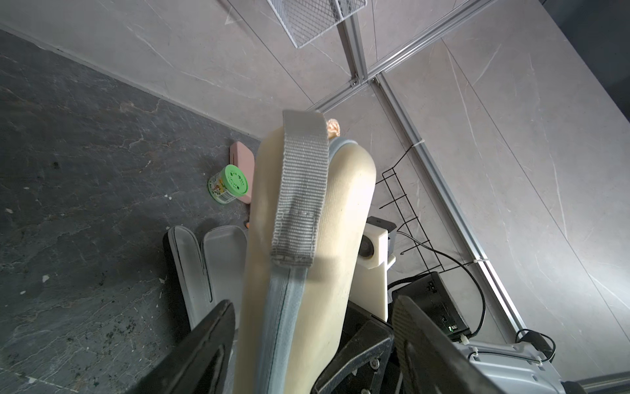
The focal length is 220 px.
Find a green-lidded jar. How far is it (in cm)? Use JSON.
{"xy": [228, 186], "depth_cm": 45.0}
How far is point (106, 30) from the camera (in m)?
0.335
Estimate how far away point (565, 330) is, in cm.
59.7
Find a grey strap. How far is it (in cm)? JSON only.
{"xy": [305, 160], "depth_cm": 8.8}
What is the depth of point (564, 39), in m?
0.613
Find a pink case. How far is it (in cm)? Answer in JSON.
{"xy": [241, 156], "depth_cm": 57.6}
